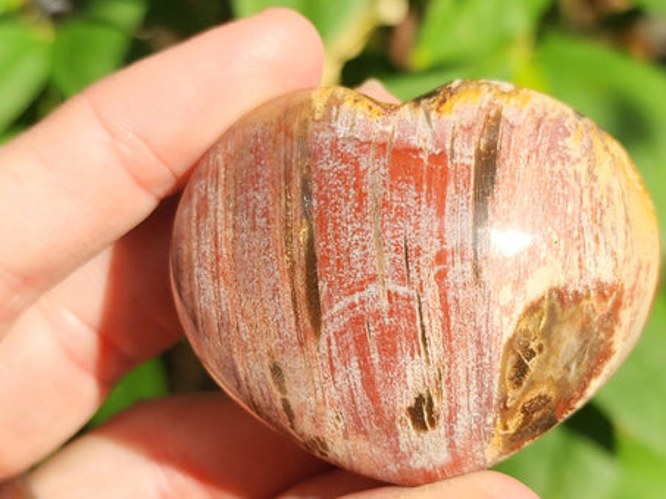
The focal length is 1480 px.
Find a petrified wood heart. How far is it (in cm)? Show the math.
Pixel: (415, 271)
Endpoints: (172, 275), (657, 262)
Span in the image = √((657 - 172)² + (275 - 262)²) = 485 px
Real span ≈ 5.9 cm
Distance from the camera = focal length × real span / span in the image = 1480 × 5.9 / 485 = 18.0 cm
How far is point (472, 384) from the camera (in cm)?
18.0
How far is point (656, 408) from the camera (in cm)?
21.9
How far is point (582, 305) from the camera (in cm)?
17.9
